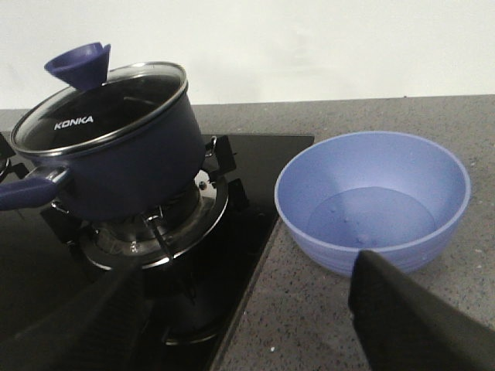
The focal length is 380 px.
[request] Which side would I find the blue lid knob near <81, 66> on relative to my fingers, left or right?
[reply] To bring the tool in line with the blue lid knob near <81, 66>, nudge it left.
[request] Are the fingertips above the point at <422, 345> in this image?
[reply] Yes.
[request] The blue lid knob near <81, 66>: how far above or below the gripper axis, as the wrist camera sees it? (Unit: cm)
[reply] The TCP, moving up or down in the tool frame to center on the blue lid knob near <81, 66>, needs to go 4.5 cm up.
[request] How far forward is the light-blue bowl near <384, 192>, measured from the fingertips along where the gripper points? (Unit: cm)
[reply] The forward offset of the light-blue bowl near <384, 192> from the gripper's fingertips along the gripper's pointing direction is 21.6 cm.
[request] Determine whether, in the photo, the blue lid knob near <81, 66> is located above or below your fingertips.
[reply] In the photo, the blue lid knob near <81, 66> is above the fingertips.
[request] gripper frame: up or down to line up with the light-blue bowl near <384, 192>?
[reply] In the end effector's frame, the vertical direction toward the light-blue bowl near <384, 192> is down.
